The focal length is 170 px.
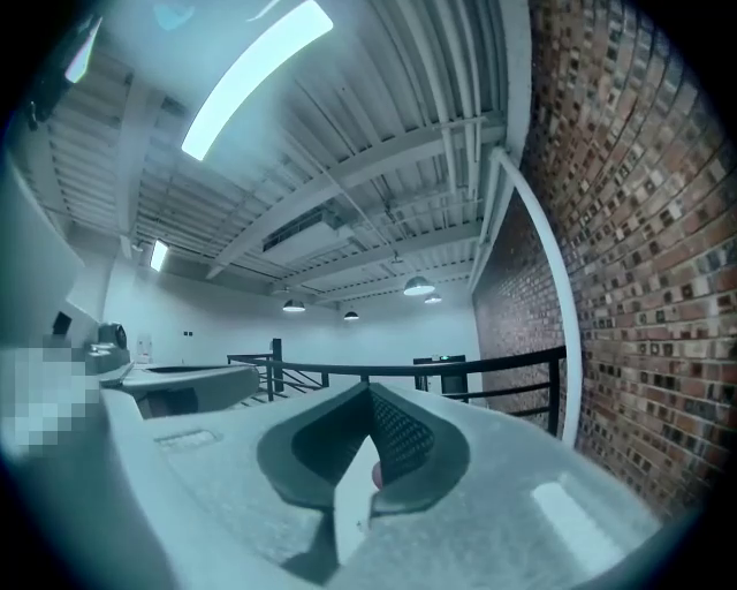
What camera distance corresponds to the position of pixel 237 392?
0.104 meters

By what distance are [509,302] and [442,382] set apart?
4980mm

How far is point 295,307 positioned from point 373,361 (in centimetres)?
372.1

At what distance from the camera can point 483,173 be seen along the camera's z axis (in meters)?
1.600

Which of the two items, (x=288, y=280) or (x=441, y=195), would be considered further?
(x=288, y=280)

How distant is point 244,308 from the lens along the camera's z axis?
4.107m

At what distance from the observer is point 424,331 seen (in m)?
5.942

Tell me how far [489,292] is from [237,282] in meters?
5.996

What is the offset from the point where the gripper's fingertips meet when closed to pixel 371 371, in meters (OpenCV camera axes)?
(0.018, 0.551, 1.231)

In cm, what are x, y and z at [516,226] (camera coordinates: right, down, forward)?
(153.1, -73.1, 144.4)

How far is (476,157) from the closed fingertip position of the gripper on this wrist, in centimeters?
189.6

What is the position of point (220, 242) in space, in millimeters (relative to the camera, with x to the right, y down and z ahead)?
(-2747, -989, 2571)

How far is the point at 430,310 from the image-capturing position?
596.5 cm

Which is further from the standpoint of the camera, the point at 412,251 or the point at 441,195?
the point at 412,251

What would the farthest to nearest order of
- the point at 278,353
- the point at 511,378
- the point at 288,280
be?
1. the point at 288,280
2. the point at 278,353
3. the point at 511,378

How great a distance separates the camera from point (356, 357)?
6.432 metres

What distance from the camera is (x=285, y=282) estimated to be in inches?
177.07

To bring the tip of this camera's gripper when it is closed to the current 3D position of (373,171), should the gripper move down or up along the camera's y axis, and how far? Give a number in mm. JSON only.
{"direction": "up", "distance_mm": 1226}

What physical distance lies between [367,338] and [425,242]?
435.1 centimetres

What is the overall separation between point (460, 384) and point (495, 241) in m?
5.515

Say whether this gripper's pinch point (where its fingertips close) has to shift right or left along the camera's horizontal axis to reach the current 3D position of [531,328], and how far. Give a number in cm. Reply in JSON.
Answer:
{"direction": "right", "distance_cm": 175.3}

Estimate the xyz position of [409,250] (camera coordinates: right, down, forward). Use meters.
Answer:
(0.725, -0.841, 3.127)

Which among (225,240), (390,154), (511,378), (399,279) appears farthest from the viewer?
(399,279)

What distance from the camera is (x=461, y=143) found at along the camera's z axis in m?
1.128

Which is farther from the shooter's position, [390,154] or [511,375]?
[511,375]

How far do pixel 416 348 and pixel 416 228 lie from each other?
172.16 inches

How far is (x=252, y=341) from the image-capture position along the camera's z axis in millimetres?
4145
